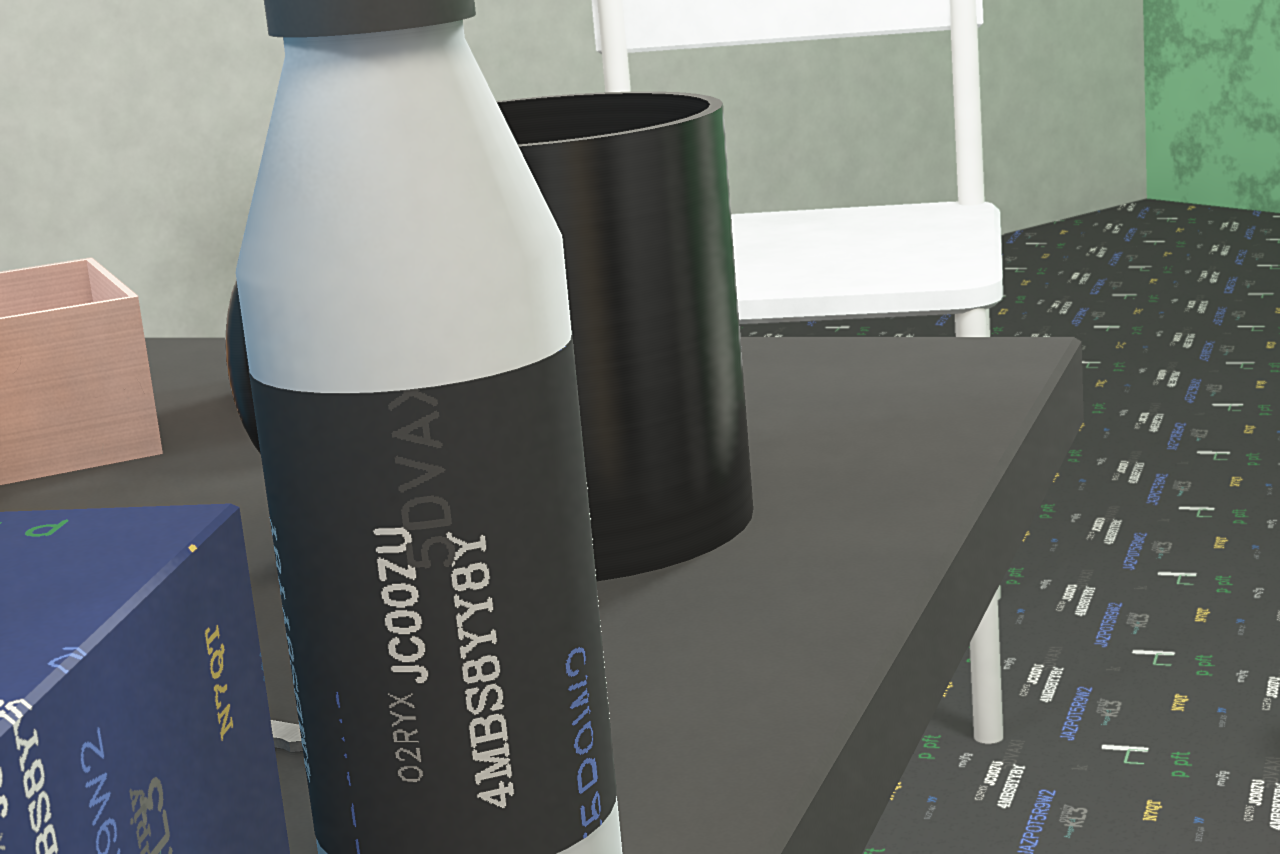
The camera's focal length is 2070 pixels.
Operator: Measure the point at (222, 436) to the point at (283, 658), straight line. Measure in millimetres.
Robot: 192mm
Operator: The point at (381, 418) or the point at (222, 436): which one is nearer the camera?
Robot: the point at (381, 418)
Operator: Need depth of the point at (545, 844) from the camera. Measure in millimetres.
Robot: 313mm
